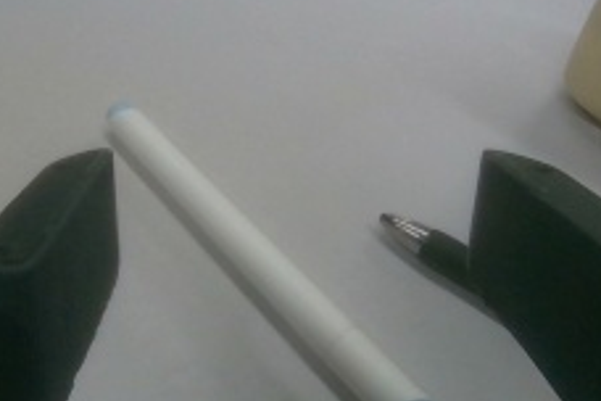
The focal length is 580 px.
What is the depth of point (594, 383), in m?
0.072
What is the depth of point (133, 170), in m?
0.207
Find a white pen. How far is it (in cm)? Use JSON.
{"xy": [254, 267], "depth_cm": 17.2}
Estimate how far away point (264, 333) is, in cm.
16.2
